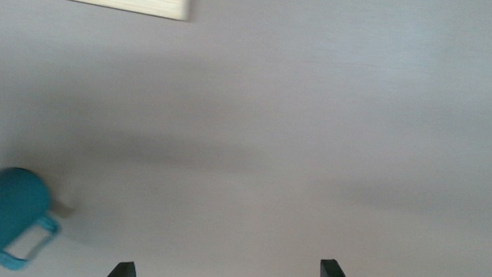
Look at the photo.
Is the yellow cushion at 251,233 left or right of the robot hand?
No yellow cushion in view.
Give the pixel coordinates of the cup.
17,211
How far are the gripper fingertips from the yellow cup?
Not in view.
